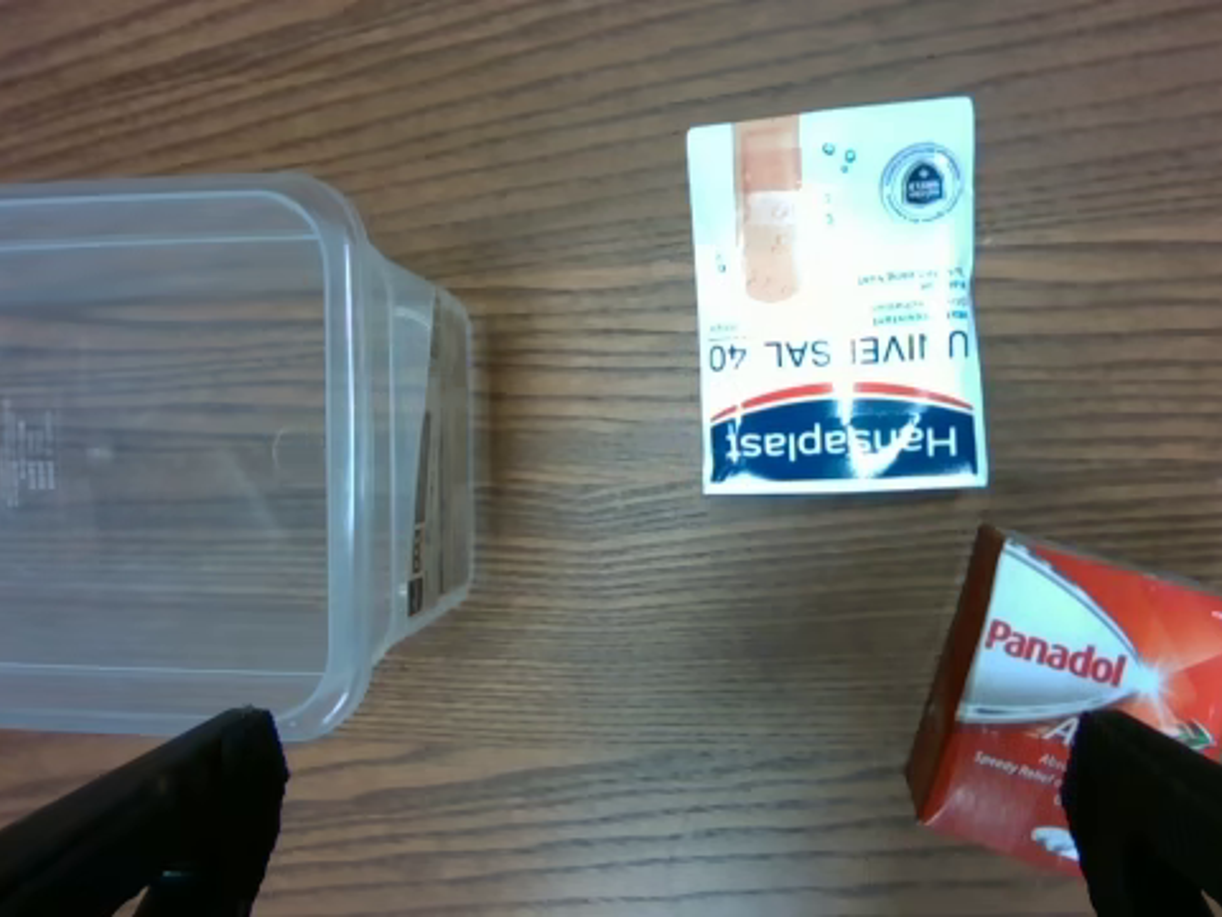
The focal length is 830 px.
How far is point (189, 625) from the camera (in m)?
0.31
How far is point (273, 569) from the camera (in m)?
0.30
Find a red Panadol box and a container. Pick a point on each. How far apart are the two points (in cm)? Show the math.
Red Panadol box: at (1085, 635), depth ≈ 22.7 cm
Container: at (164, 373), depth ≈ 30.8 cm
Offset across the image ≈ 31.4 cm
Depth offset = 30.8 − 22.7 = 8.1 cm
Straight-line distance = √(offset across the image² + depth offset²) = √(31.4² + 8.1²) = 32.4 cm
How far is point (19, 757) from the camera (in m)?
0.32
